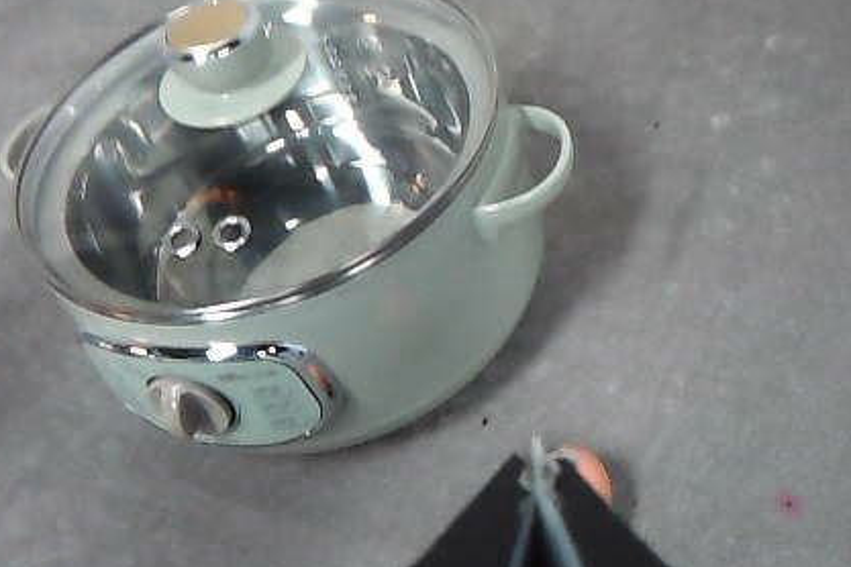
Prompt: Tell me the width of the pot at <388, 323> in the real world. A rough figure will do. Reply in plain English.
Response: Maybe 0.23 metres.

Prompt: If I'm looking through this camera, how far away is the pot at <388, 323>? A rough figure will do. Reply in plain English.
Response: Roughly 0.41 metres from the viewpoint.

